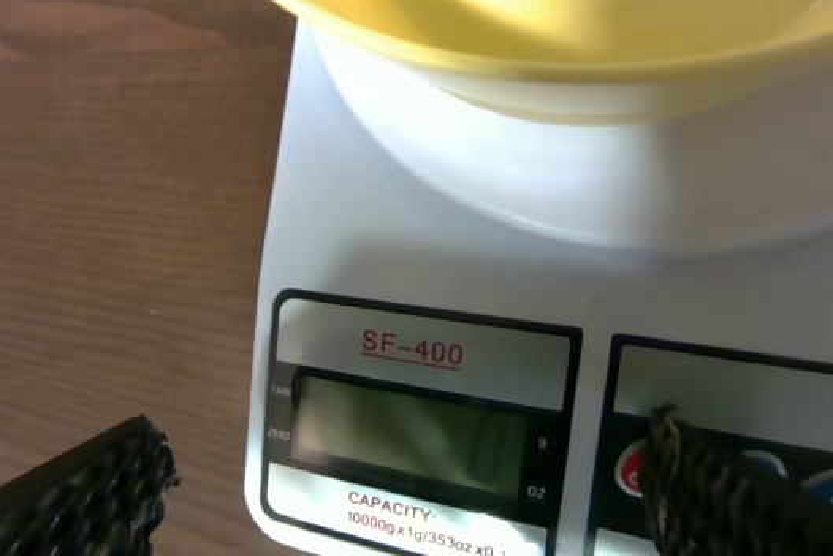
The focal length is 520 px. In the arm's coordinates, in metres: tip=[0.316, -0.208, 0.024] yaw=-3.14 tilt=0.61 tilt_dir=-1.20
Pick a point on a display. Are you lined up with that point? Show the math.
Display: pixel (404, 426)
Where the gripper would land if lowered vertically: (423, 436)
Offset right in the image ≈ -0.004 m
Offset up in the image ≈ 0.002 m
Image right, in the arm's axes = (cos(yaw), sin(yaw)) = (cos(-3.14), sin(-3.14)) = (-1.000, -0.002)
Image up, in the arm's axes = (-sin(yaw), cos(yaw)) = (0.002, -1.000)
Move = offset right × image right + offset up × image up = -0.004 × (-1.000, -0.002) + 0.002 × (0.002, -1.000) = (0.004, -0.002) m
Goal = tip + move = (0.316, -0.208) + (0.004, -0.002) = (0.320, -0.210) m
Length of the move = √(0.004² + (-0.002)²) = 0.004 m
Lined up (within 0.02 m)? 0.004 < 0.02, so yes
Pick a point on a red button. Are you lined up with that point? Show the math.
Red button: pixel (629, 471)
Where the gripper would land if lowered vertically: (423, 436)
Offset right in the image ≈ 0.041 m
Offset up in the image ≈ -0.004 m
Image right, in the arm's axes = (cos(yaw), sin(yaw)) = (cos(-3.14), sin(-3.14)) = (-1.000, -0.002)
Image up, in the arm's axes = (-sin(yaw), cos(yaw)) = (0.002, -1.000)
Move = offset right × image right + offset up × image up = 0.041 × (-1.000, -0.002) + (-0.004) × (0.002, -1.000) = (-0.041, 0.004) m
Goal = tip + move = (0.316, -0.208) + (-0.041, 0.004) = (0.275, -0.204) m
Length of the move = √((-0.041)² + 0.004²) = 0.041 m
Lined up (within 0.02 m)? 0.041 ≥ 0.02, so no
